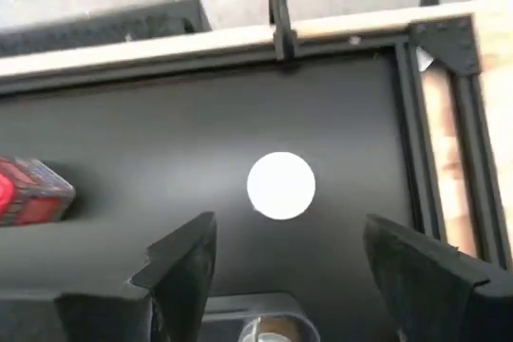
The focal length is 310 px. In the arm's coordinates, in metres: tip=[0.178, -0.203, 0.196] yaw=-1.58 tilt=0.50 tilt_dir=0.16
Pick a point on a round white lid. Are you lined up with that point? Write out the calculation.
Round white lid: at (281, 185)
Spot straight below the gripper: (291, 218)
Error right in the picture ≈ -0.006 m
Error up in the picture ≈ 0.023 m
Picture right, in the arm's axes = (cos(yaw), sin(yaw)) = (cos(-1.58), sin(-1.58)) = (-0.009, -1.000)
Picture up, in the arm's axes = (-sin(yaw), cos(yaw)) = (1.000, -0.009)
Move = error right × picture right + error up × picture up = -0.006 × (-0.009, -1.000) + 0.023 × (1.000, -0.009) = (0.023, 0.006) m
Target = tip + move = (0.178, -0.203) + (0.023, 0.006) = (0.201, -0.197) m
Distance to move = √(0.023² + 0.006²) = 0.024 m
Lined up (within 0.02 m)? 0.024 ≥ 0.02, so no
